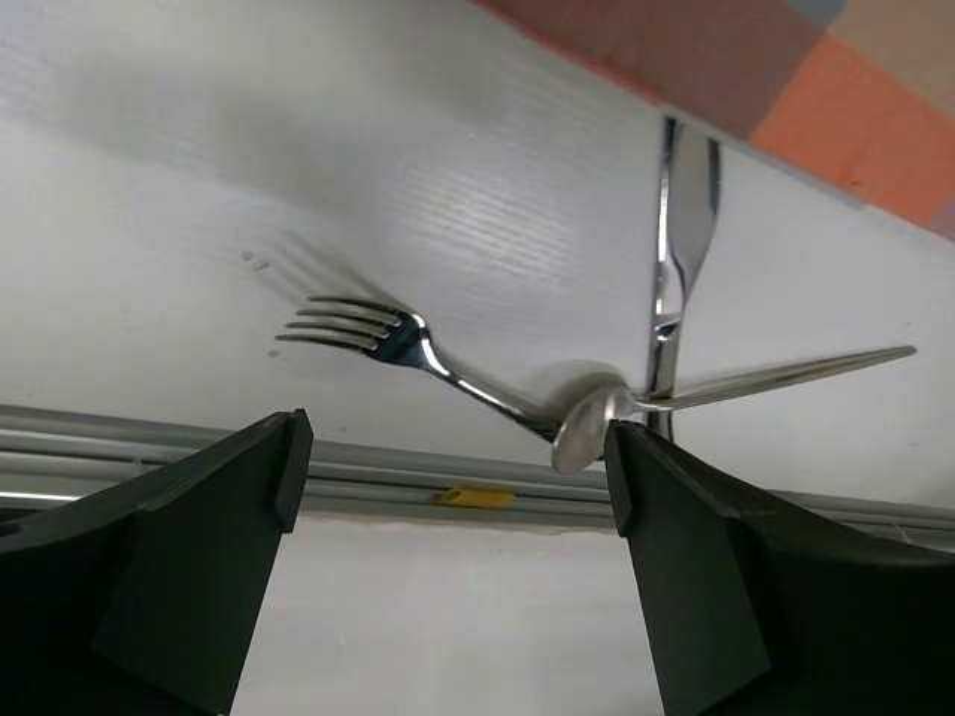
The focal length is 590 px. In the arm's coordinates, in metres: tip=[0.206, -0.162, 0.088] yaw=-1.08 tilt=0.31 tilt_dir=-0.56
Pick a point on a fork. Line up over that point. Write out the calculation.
Fork: pixel (390, 334)
Where the gripper would land: (403, 268)
Gap right in the image ~ -0.007 m
Gap up in the image ~ -0.029 m
Image right, in the arm's axes = (cos(yaw), sin(yaw)) = (cos(-1.08), sin(-1.08)) = (0.471, -0.882)
Image up, in the arm's axes = (-sin(yaw), cos(yaw)) = (0.882, 0.471)
Move = gap right * image right + gap up * image up = -0.007 * (0.471, -0.882) + (-0.029) * (0.882, 0.471) = (-0.029, -0.007) m
Goal = tip + move = (0.206, -0.162) + (-0.029, -0.007) = (0.177, -0.169) m
Distance to move = sqrt((-0.029)**2 + (-0.007)**2) = 0.030 m
Already lined up (within 0.02 m)? 0.030 >= 0.02, so no
